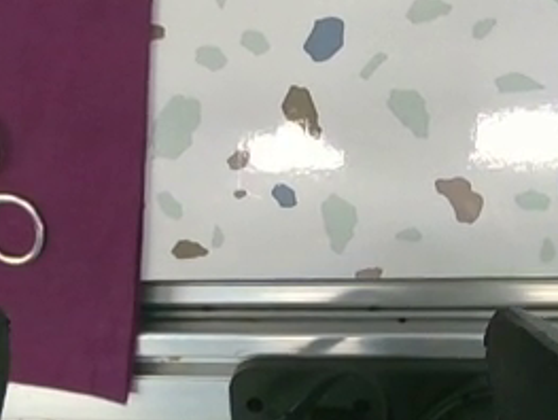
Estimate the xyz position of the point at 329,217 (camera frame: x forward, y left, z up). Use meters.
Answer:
(0.300, -0.018, -0.003)

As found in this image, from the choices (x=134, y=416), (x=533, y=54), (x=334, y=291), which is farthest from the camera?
(x=134, y=416)

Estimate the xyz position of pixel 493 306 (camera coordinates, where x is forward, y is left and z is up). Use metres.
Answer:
(0.304, -0.077, -0.035)

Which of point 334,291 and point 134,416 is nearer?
point 334,291

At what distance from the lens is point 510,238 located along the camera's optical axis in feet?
0.968

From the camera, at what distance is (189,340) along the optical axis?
1.049 ft

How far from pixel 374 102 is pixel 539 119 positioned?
55mm

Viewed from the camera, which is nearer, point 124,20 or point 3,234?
point 124,20

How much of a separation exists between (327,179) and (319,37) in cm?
4.9

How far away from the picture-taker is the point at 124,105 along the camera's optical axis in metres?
0.295

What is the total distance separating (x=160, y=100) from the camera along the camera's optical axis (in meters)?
0.295

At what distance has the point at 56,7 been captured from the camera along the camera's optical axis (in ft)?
0.943

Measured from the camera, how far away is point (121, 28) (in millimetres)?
287

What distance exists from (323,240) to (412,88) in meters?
0.063

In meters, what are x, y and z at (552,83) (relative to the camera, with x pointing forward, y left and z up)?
(0.278, -0.090, 0.041)

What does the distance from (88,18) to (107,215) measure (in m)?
0.071

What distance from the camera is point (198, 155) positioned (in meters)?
0.299

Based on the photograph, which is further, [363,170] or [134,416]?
[134,416]

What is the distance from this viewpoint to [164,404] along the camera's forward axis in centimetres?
33.0

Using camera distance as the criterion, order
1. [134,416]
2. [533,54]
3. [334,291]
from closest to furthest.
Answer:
[533,54], [334,291], [134,416]

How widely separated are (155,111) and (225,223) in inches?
1.88

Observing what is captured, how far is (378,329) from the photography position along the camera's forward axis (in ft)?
1.020

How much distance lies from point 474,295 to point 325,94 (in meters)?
0.091
